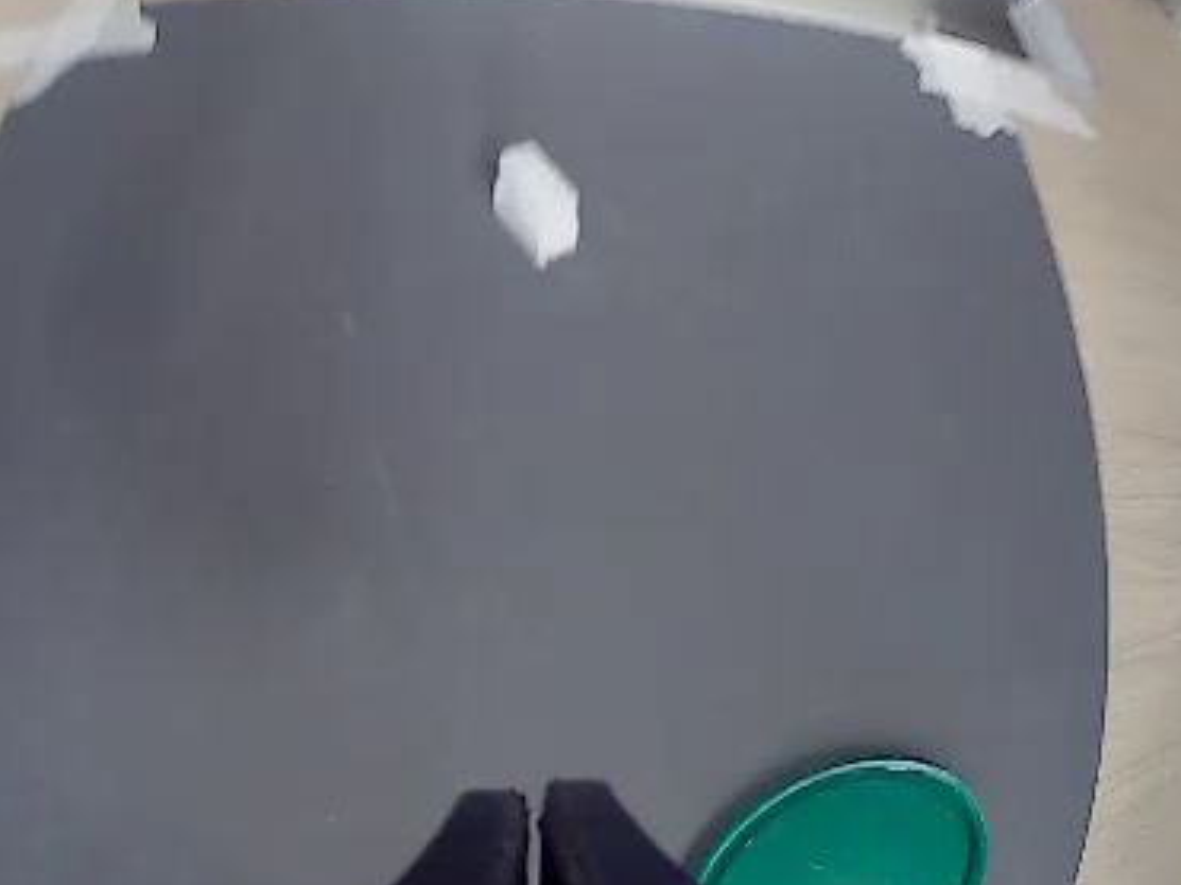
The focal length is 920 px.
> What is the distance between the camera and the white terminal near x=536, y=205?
23.8cm
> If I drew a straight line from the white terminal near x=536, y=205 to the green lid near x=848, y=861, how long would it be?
19.6cm
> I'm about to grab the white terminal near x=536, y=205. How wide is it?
3.3cm
